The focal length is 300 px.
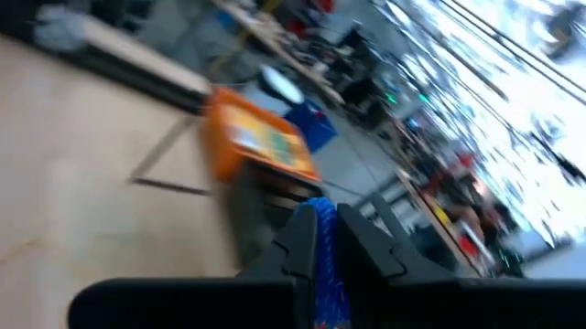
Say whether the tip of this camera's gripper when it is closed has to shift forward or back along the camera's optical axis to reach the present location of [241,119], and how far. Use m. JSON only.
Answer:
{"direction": "forward", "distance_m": 0.250}

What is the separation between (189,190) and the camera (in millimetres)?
499

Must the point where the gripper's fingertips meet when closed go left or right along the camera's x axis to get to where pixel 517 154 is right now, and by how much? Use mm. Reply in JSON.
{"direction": "right", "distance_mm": 2700}

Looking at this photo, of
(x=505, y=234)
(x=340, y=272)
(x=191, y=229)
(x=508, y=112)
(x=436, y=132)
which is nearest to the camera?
(x=340, y=272)

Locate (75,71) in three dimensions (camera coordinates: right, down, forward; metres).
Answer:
(-0.345, -0.152, 0.466)

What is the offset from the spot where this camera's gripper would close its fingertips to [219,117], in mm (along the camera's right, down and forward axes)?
(-100, -78, 242)

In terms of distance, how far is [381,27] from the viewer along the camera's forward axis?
4.500 metres

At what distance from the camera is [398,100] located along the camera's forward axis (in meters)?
4.461

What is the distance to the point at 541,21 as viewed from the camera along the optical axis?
3.430 m

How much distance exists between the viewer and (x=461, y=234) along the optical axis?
2229 mm

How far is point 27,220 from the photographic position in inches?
11.83

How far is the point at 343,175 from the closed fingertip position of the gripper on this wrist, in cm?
331.7

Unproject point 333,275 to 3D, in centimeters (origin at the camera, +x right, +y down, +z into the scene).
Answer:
(1.1, 3.1, 8.7)

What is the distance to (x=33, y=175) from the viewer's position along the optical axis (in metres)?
0.330

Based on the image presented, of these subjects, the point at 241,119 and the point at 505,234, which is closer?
the point at 241,119

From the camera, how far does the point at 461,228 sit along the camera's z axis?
226.7 cm

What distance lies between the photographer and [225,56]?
2.710 meters

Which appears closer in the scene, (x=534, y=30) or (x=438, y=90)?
(x=534, y=30)

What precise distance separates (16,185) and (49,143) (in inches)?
2.93

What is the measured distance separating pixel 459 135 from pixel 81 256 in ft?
14.689

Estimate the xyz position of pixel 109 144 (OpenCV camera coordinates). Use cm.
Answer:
(-27.1, -3.4, 43.3)

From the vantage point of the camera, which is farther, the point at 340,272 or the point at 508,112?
the point at 508,112

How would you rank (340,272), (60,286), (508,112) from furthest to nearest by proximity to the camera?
1. (508,112)
2. (60,286)
3. (340,272)

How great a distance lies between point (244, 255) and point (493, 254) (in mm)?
2733

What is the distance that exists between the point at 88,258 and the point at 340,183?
2972 millimetres

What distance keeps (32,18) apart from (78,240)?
0.347 m

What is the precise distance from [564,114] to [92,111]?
4485 mm
